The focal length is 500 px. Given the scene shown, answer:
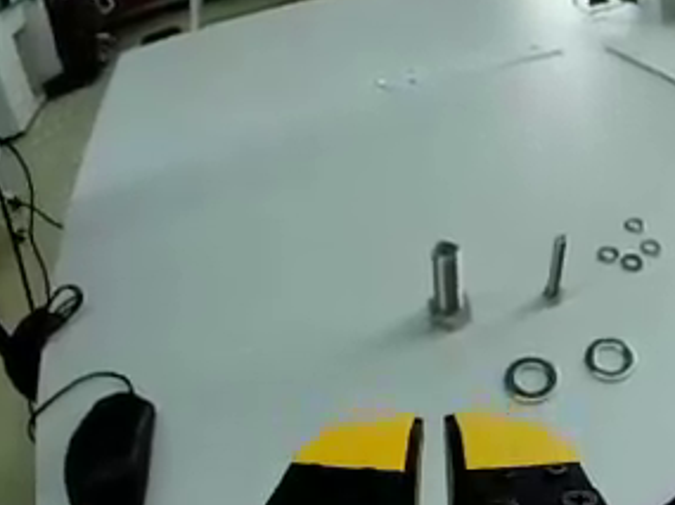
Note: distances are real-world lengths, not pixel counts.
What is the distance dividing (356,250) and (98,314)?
0.840 ft

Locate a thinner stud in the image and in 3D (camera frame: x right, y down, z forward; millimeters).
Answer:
(555, 266), at (159, 13, 344)

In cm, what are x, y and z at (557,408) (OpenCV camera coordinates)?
(14.0, 10.7, 29.7)

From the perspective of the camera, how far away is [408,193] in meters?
0.49

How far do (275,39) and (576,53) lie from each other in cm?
58.4

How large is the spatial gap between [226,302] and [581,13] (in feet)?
2.93

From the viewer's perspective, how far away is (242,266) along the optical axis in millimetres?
458

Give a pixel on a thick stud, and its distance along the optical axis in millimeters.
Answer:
(448, 283), 347 millimeters

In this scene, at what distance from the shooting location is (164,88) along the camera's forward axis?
0.84 metres

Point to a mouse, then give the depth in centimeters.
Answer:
(112, 461), 29.6 centimeters

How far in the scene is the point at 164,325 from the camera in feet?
1.37

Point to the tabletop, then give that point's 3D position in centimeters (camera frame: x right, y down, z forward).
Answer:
(349,162), at (1.3, -10.1, 55.7)

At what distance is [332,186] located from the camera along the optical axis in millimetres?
528

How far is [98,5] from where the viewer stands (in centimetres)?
401.4

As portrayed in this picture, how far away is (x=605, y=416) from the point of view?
28.2cm

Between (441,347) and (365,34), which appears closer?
(441,347)

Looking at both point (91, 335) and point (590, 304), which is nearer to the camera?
point (590, 304)

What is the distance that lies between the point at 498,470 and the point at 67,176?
2978mm

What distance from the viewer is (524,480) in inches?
3.04

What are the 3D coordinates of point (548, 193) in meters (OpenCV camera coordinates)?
(0.205, -0.056, 0.456)

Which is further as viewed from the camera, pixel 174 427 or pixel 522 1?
pixel 522 1
